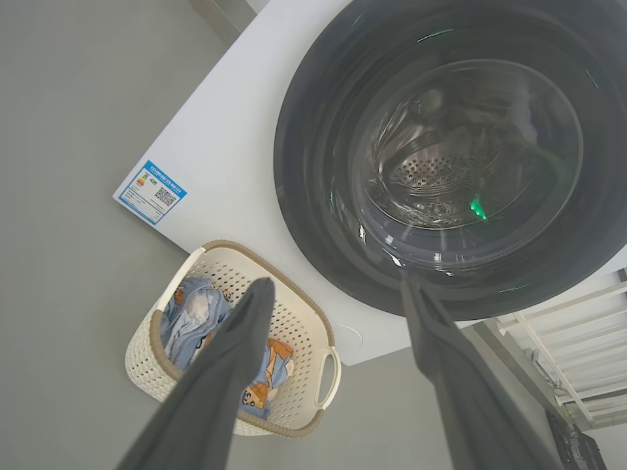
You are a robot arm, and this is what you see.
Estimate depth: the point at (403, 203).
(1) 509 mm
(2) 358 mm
(1)
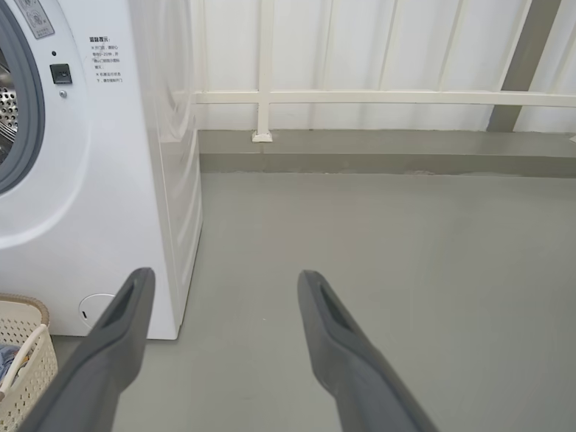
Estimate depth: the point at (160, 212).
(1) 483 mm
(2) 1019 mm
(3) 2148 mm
(1)
